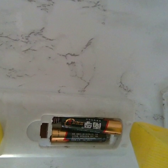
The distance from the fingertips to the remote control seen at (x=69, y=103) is 1.7 cm.
